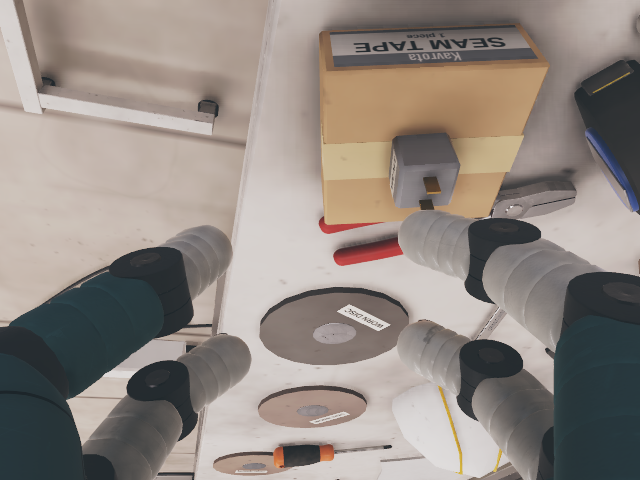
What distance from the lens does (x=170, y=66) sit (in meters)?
1.123

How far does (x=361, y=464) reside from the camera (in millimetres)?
886

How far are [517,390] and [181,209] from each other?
150.6 cm

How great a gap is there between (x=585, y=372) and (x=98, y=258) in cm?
185.3

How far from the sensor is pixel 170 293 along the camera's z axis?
100 mm

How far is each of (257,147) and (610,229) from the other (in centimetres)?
28.1

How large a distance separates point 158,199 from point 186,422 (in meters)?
1.453

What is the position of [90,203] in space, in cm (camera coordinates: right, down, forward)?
(-75.4, -12.0, 147.3)

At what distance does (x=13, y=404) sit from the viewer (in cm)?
6.0

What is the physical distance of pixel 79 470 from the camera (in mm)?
58

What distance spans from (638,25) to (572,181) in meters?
0.110

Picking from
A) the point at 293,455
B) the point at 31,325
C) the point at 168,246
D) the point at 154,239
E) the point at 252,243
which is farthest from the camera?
the point at 154,239

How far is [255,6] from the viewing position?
102.2 centimetres

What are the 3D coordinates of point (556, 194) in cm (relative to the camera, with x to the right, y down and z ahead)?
(15.7, -3.0, 29.7)

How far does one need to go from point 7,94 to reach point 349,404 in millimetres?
1176

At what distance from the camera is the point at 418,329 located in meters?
0.135

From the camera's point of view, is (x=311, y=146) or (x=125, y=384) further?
(x=125, y=384)

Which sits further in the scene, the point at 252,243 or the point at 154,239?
the point at 154,239

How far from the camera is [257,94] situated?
11.27 inches

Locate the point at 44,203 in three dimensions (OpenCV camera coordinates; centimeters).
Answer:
(-89.9, -11.9, 146.2)

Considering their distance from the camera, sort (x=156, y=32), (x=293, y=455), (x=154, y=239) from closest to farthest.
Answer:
(x=293, y=455) → (x=156, y=32) → (x=154, y=239)

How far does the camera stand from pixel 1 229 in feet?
5.074

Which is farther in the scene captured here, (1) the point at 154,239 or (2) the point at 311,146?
(1) the point at 154,239
